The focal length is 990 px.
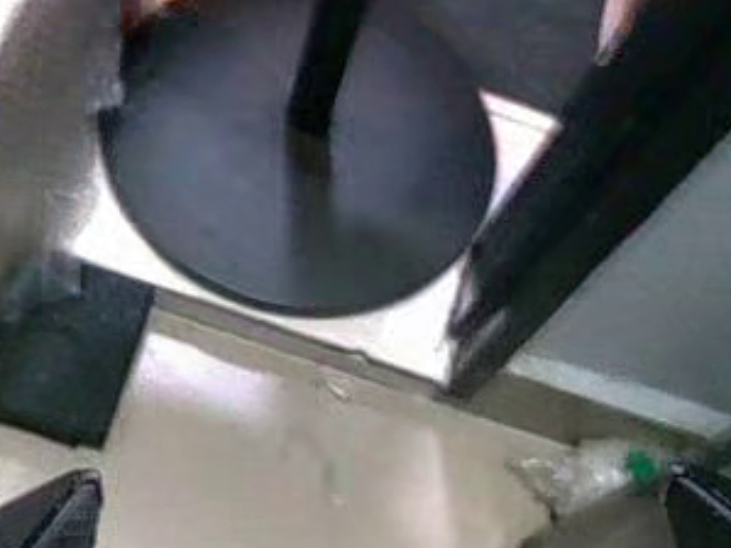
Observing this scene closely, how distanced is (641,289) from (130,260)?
384 millimetres

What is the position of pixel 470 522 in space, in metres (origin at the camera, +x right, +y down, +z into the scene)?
(0.086, 0.207, 0.815)

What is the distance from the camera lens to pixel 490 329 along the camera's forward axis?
29.35 inches

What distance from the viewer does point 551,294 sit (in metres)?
0.680

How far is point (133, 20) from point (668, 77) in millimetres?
461

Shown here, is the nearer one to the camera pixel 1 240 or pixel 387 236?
pixel 1 240

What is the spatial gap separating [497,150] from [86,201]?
1.197 ft

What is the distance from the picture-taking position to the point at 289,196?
0.825 metres

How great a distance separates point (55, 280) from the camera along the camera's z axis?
74.3 centimetres

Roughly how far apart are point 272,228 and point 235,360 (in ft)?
0.370

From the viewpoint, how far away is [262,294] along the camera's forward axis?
0.782 m

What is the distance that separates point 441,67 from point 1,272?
17.30 inches

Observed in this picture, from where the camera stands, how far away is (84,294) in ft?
2.511

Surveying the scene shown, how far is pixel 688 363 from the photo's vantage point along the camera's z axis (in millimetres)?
677

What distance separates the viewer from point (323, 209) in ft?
2.723

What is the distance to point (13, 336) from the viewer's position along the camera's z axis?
72.5 cm

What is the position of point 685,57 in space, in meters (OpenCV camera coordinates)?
(0.158, -0.106, 0.521)

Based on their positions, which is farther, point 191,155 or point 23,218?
point 191,155

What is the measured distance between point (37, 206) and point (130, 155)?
0.117 metres

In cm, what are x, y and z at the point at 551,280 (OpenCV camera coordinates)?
(12.2, 0.6, 67.4)
